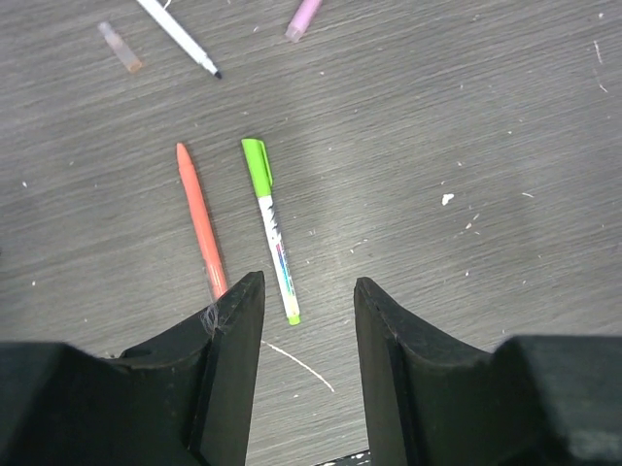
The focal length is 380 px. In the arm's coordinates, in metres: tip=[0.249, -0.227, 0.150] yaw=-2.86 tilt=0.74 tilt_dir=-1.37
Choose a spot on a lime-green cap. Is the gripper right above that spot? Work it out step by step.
Lime-green cap: at (254, 148)
Going straight down, the gripper lands at: (293, 230)
Gap right in the image: about -0.029 m
Gap up in the image: about 0.059 m
Image right, in the arm's axes = (cos(yaw), sin(yaw)) = (cos(-2.86), sin(-2.86)) = (-0.961, -0.278)
Image up, in the arm's axes = (-sin(yaw), cos(yaw)) = (0.278, -0.961)
Move = gap right * image right + gap up * image up = -0.029 * (-0.961, -0.278) + 0.059 * (0.278, -0.961) = (0.044, -0.049) m
Goal = tip + move = (0.249, -0.227) + (0.044, -0.049) = (0.293, -0.276) m
Distance to move = sqrt(0.044^2 + (-0.049)^2) = 0.066 m
Lined up (within 0.02 m)? 0.066 >= 0.02, so no
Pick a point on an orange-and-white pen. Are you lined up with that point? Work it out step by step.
Orange-and-white pen: at (208, 247)
Going straight down, the gripper lands at: (293, 230)
Gap right in the image: about -0.062 m
Gap up in the image: about -0.011 m
Image right, in the arm's axes = (cos(yaw), sin(yaw)) = (cos(-2.86), sin(-2.86)) = (-0.961, -0.278)
Image up, in the arm's axes = (-sin(yaw), cos(yaw)) = (0.278, -0.961)
Move = gap right * image right + gap up * image up = -0.062 * (-0.961, -0.278) + (-0.011) * (0.278, -0.961) = (0.057, 0.028) m
Goal = tip + move = (0.249, -0.227) + (0.057, 0.028) = (0.306, -0.199) m
Distance to move = sqrt(0.057^2 + 0.028^2) = 0.064 m
Lined up (within 0.02 m)? 0.064 >= 0.02, so no
